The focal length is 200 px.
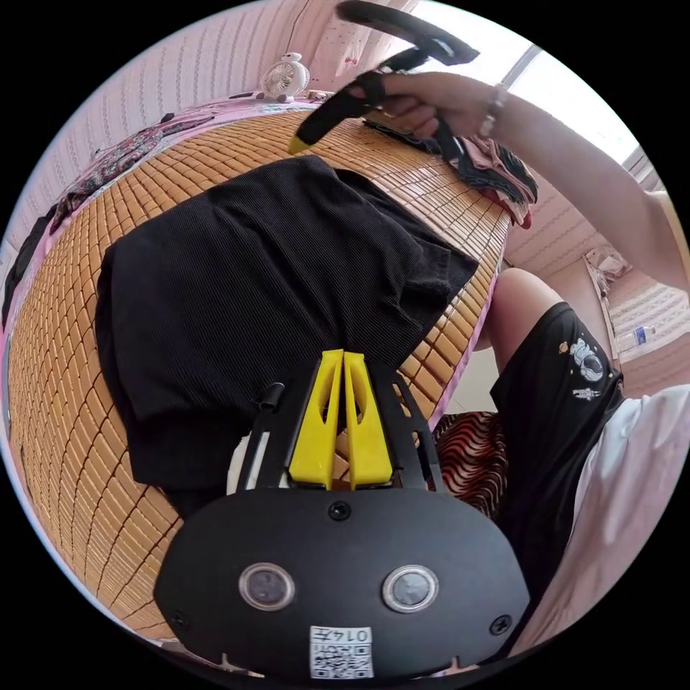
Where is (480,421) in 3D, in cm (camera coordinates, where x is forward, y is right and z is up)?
(31.4, 24.8, -12.9)

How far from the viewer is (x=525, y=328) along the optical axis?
0.867 ft

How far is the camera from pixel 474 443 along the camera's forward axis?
28.9cm

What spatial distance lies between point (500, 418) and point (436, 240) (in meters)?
0.308

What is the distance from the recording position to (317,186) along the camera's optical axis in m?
0.217

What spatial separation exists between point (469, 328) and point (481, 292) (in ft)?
0.289

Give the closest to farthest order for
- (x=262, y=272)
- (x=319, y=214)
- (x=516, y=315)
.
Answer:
(x=262, y=272)
(x=319, y=214)
(x=516, y=315)

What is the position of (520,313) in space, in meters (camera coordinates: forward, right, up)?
(0.279, 0.311, 0.068)

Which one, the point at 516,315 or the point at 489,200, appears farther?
the point at 489,200

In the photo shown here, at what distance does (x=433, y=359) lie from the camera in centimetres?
21.3

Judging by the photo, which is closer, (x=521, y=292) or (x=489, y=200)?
(x=521, y=292)

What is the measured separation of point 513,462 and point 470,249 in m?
0.366

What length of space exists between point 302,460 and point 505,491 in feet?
1.112

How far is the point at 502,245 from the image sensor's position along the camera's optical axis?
0.374 m

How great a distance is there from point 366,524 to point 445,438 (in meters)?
0.376

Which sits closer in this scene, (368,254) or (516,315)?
(368,254)

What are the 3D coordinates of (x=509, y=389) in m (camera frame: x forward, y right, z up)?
(0.262, 0.264, -0.061)

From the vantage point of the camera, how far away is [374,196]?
0.274m

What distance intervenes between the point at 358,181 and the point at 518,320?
14.57 inches

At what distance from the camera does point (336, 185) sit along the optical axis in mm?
217

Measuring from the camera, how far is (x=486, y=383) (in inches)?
36.35

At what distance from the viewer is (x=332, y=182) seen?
21.6 centimetres

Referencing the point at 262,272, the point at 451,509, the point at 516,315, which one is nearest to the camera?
the point at 451,509
